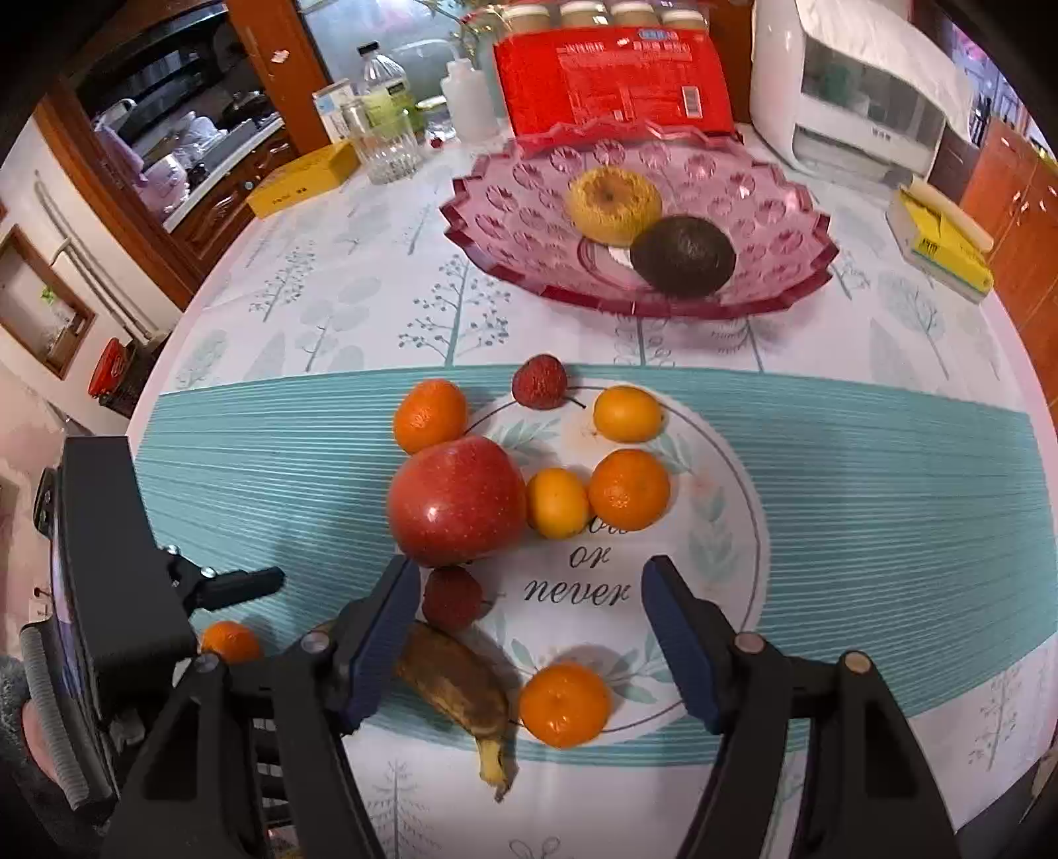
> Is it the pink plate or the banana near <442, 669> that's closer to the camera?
banana
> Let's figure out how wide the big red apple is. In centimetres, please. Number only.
6.2
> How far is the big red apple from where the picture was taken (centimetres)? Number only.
16.5
